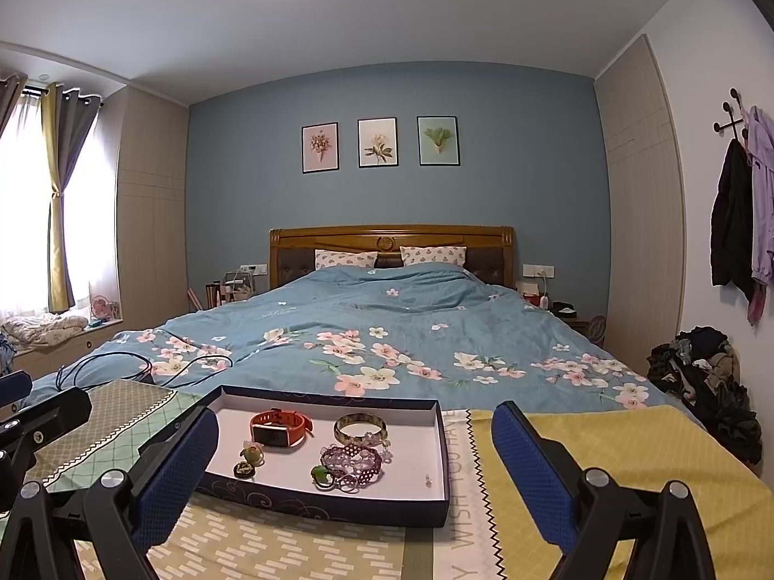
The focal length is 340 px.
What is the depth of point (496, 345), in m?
1.031
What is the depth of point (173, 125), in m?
2.465
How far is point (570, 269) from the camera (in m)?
2.181
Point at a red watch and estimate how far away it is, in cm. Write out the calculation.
Location: (282, 429)
Edge pixels: (249, 423), (306, 432)
Apparent size = √((306 − 249)² + (432 − 423)²) = 58 px
Real size ≈ 6.5 cm
Depth = focal length × real size ÷ apparent size = 340 × 6.5 ÷ 58 = 38.1 cm
